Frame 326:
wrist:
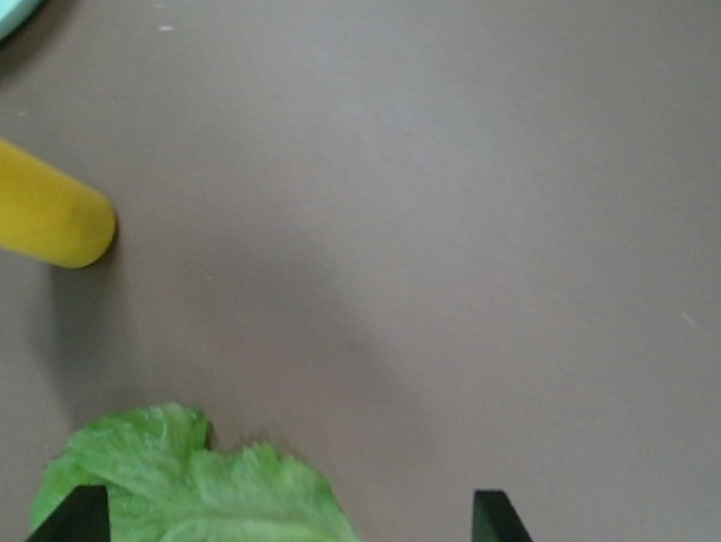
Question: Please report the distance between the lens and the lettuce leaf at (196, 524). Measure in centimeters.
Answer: 28.8 centimeters

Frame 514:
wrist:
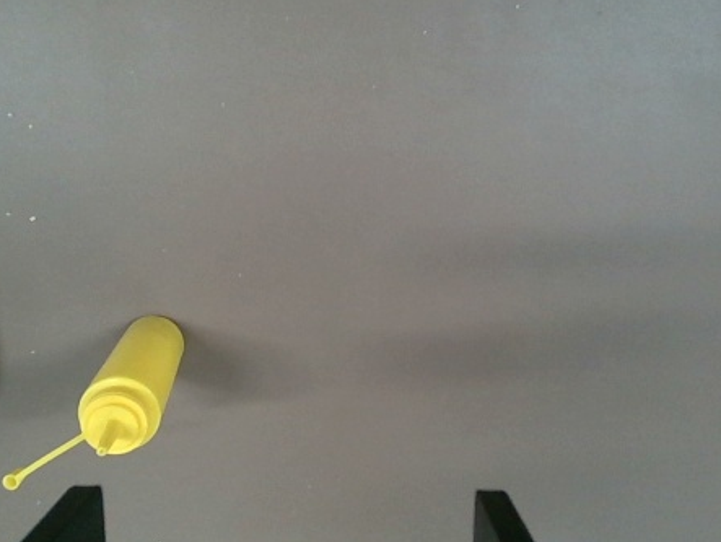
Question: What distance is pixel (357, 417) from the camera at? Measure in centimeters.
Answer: 53.4 centimeters

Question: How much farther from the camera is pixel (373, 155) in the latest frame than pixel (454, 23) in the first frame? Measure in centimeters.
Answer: 15.1 centimeters

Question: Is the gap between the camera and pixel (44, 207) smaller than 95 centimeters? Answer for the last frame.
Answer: Yep

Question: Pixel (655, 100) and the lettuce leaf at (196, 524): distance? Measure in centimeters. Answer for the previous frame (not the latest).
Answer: 29.6 centimeters

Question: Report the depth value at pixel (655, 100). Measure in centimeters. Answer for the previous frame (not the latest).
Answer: 30.7 centimeters

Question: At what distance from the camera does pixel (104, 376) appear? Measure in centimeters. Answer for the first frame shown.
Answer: 33.5 centimeters

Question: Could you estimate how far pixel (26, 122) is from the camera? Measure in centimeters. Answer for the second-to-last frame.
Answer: 38.7 centimeters

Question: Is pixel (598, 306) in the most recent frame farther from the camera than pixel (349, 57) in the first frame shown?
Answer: Yep

